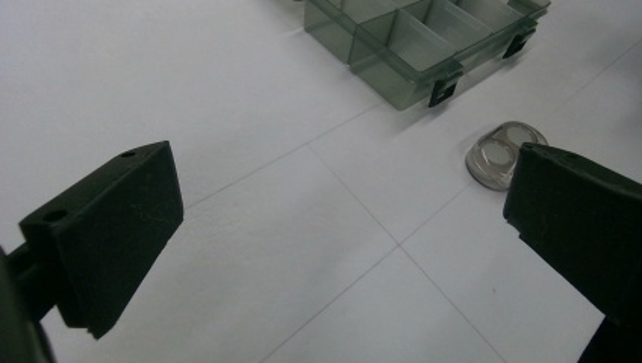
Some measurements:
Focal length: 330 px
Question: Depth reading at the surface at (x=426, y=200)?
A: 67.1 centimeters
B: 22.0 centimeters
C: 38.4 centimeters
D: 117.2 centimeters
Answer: B

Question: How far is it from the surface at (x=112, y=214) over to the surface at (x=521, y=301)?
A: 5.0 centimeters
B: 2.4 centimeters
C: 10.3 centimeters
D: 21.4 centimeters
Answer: D

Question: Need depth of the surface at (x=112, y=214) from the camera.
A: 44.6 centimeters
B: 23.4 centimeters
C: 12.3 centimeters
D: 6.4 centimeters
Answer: D

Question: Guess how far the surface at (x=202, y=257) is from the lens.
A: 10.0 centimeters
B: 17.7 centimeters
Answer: B

